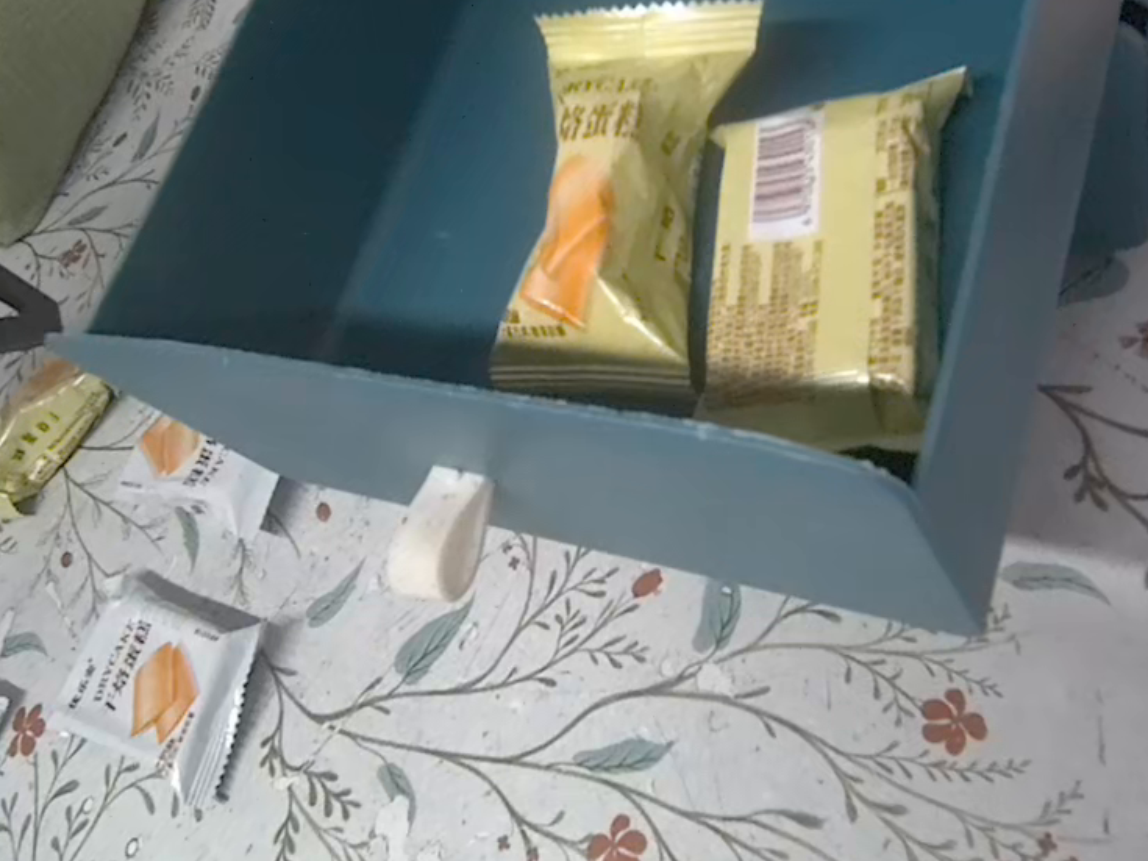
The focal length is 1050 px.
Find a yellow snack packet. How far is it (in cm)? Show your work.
Location: (828, 175)
Edge pixels: (715, 240), (935, 263)
Apparent size = sqrt((935 - 715)^2 + (263 - 240)^2) = 221 px
Real size ≈ 4.5 cm
Depth = focal length * real size / apparent size = 1050 * 4.5 / 221 = 21.4 cm
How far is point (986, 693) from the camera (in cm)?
24.5
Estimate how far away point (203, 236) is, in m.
0.243
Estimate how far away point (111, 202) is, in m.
0.527
